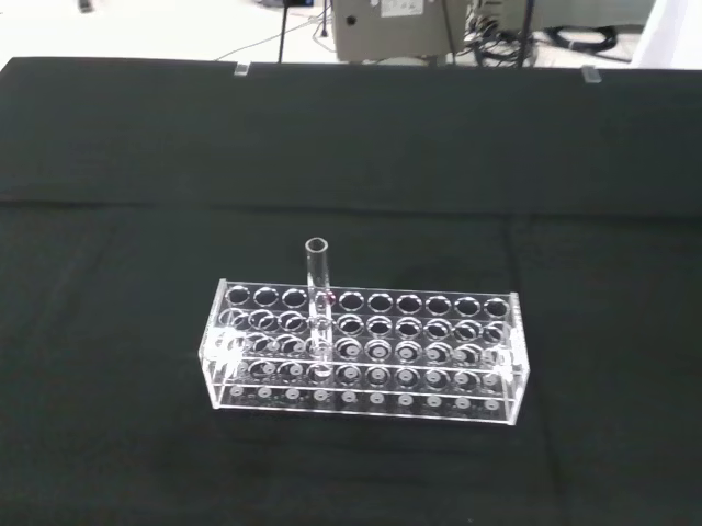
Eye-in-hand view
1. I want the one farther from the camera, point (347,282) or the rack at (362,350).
In terms of distance to the camera, between point (347,282) and the rack at (362,350) the larger belongs to point (347,282).
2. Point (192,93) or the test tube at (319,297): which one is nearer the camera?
Of the two, point (192,93) and the test tube at (319,297), the one nearest the camera is the test tube at (319,297).
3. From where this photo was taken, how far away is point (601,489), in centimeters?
In camera coordinates, point (601,489) has a depth of 50.9 cm.
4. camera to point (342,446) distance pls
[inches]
Looking through the camera, point (342,446) is about 21.0 in away.
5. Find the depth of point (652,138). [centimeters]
The depth of point (652,138) is 84.7 cm.
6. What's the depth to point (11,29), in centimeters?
Relative to the camera, point (11,29) sits at a depth of 260.2 cm.
